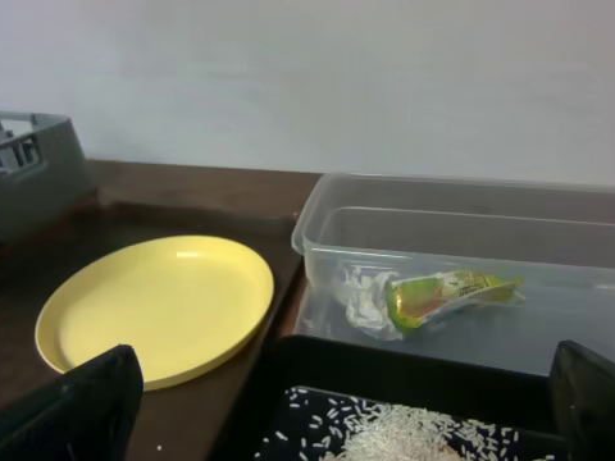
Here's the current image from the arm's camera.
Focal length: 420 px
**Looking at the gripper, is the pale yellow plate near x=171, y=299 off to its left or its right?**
left

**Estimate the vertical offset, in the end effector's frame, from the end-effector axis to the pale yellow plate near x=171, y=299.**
13.8 centimeters down

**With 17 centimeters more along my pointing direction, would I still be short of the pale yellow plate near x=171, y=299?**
yep

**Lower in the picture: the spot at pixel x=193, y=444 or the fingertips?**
the spot at pixel x=193, y=444

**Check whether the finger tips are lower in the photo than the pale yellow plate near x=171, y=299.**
yep

